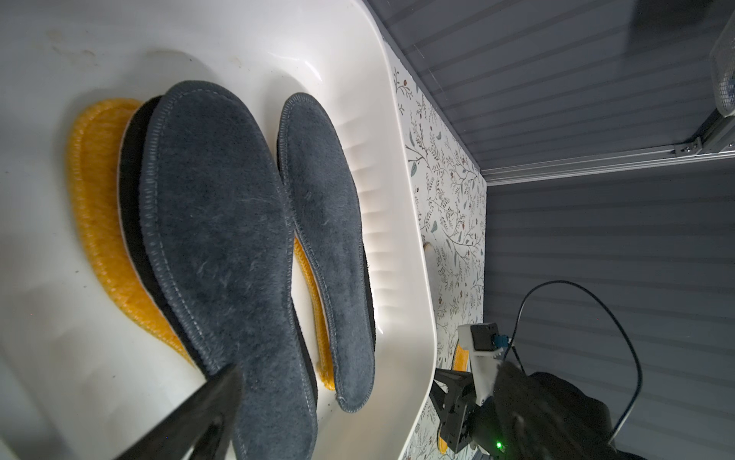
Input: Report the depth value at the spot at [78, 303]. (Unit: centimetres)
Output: 12.3 centimetres.
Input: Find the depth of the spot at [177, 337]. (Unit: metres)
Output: 0.134 metres.
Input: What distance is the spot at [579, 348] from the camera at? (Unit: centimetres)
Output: 63.5 centimetres.
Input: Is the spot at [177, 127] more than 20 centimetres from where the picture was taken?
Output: No.
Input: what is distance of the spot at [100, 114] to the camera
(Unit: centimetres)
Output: 12.6 centimetres.
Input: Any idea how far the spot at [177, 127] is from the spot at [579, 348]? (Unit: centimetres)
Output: 86.2 centimetres.
